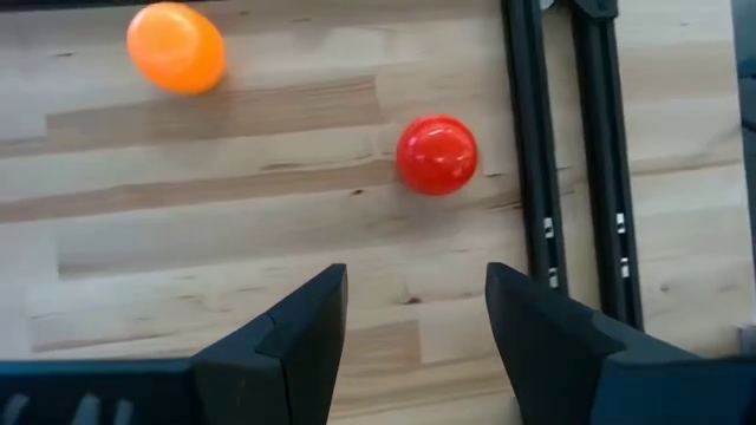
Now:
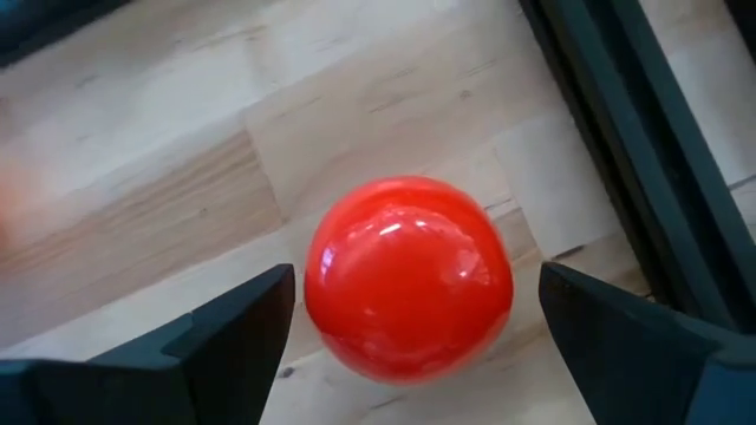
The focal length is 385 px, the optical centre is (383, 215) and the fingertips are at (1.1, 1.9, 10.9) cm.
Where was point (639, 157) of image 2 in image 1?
[532, 140]
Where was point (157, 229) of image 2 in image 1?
[316, 105]
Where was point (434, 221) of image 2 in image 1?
[459, 132]
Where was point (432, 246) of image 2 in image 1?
[455, 144]
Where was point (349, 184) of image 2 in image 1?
[414, 115]
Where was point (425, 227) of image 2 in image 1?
[454, 136]
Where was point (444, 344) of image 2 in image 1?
[447, 178]
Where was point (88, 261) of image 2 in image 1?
[273, 108]
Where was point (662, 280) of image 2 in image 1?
[525, 197]
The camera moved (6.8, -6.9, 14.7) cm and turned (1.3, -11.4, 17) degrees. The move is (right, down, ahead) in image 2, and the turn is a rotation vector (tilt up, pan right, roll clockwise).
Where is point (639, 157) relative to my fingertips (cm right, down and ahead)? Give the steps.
Same point in image 1: (532, 140)
Lens distortion: small
Without the rotation = (532, 140) rotated by (-1.3, 11.4, -17) degrees = (595, 86)
Disparity in y = 86 − 157 = -71 px
Pixels from centre = 86 − 215 = -129 px
Depth = (focal length × move down − pixels from centre × move ahead) / disparity = (385 × (-6.9) − (-129) × 14.7) / (-71) = (-2656.5 − (-1896.3)) / (-71) = -760.2 / (-71) = 10.7 cm
Right of the camera = (x − centre x) × depth / focal length = (639 − 383) × 10.7 / 385 = 7.1 cm
Down from the camera = (y − centre y) × depth / focal length = (157 − 215) × 10.7 / 385 = -1.6 cm
From the fingertips = (right, down, depth) − fingertips = (7.1, -1.6, 10.7) − (1.1, 1.9, 10.9) = (6.0, -3.5, -0.2) cm
If I closed now, would that point be between the fingertips? no
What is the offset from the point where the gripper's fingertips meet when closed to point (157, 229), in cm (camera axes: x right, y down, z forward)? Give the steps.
Same point in image 1: (316, 105)
Lens distortion: small
Without the rotation = (316, 105) rotated by (-1.3, 11.4, -17) degrees = (365, 129)
Disparity in x = 365 − 157 = 208 px
Pixels from centre = 365 − 383 = -18 px
Depth = (focal length × move right − pixels from centre × move ahead) / disparity = (385 × 6.8 − (-18) × 14.7) / 208 = (2618 − (-264.6)) / 208 = 2882.6 / 208 = 13.9 cm
Right of the camera = (x − centre x) × depth / focal length = (157 − 383) × 13.9 / 385 = -8.2 cm
Down from the camera = (y − centre y) × depth / focal length = (229 − 215) × 13.9 / 385 = 0.5 cm
From the fingertips = (right, down, depth) − fingertips = (-8.2, 0.5, 13.9) − (1.1, 1.9, 10.9) = (-9.3, -1.4, 3.0) cm
If I closed now, would that point be between the fingertips? no
